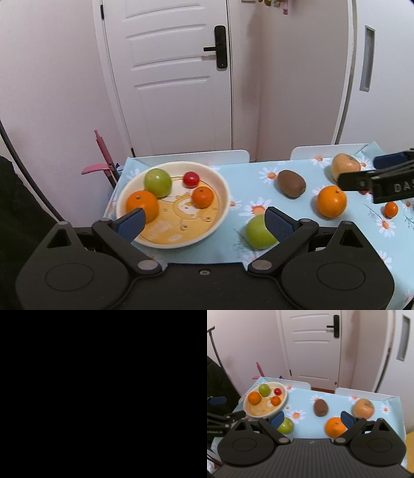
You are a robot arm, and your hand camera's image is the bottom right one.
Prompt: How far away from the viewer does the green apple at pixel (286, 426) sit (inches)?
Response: 9.8 inches

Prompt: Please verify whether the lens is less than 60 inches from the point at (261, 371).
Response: yep

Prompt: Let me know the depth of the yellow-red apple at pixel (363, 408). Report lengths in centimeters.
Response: 25.1 centimeters

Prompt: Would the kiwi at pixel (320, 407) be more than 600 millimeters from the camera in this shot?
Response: nope

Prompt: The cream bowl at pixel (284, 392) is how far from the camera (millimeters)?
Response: 379 millimeters

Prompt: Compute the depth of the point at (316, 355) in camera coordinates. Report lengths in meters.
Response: 1.206 meters

